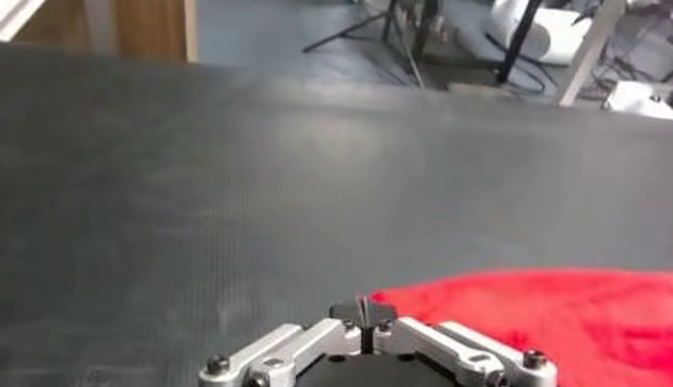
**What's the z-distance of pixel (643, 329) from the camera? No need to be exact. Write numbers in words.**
two hundred thirty-nine millimetres

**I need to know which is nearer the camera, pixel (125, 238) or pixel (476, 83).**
pixel (125, 238)

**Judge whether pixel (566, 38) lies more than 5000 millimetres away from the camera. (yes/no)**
no

